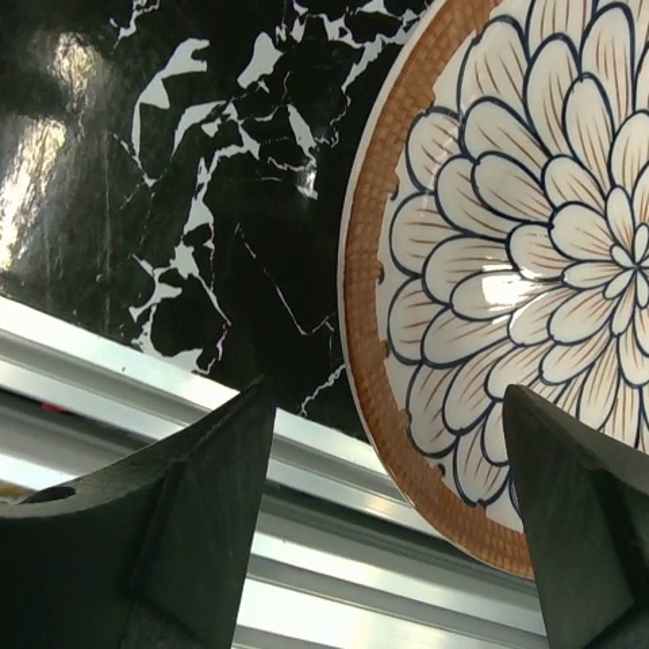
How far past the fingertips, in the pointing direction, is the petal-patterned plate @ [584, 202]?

5.4 cm

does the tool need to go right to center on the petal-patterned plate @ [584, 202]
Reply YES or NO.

YES

